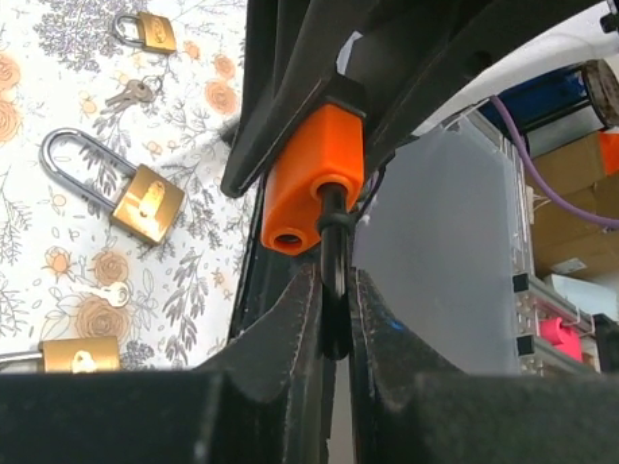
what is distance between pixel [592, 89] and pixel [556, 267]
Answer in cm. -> 78.3 cm
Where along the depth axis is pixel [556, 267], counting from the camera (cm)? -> I'd estimate 219.5 cm.
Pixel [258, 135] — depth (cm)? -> I'd estimate 15.8 cm.
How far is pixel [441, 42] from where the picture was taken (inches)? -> The camera is 5.8 in from pixel [441, 42].
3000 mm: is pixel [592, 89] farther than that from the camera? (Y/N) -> N
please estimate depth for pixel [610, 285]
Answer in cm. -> It's about 221.6 cm away.
